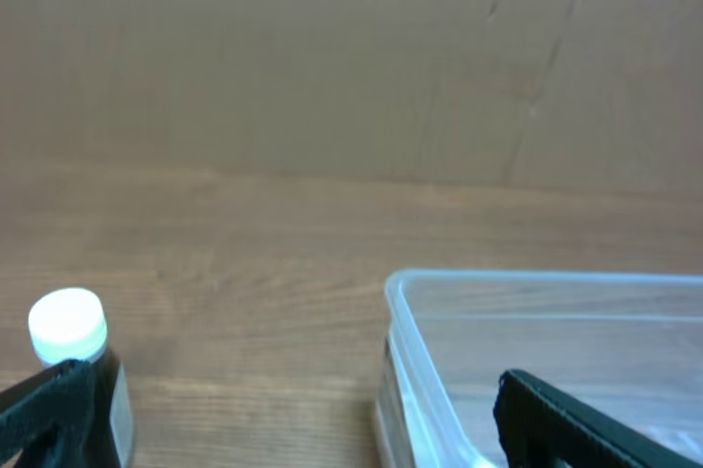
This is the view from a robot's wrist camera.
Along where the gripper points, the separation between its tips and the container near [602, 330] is 6.6 inches.
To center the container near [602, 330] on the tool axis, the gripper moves 8.6 inches to the right and 4.7 inches down.
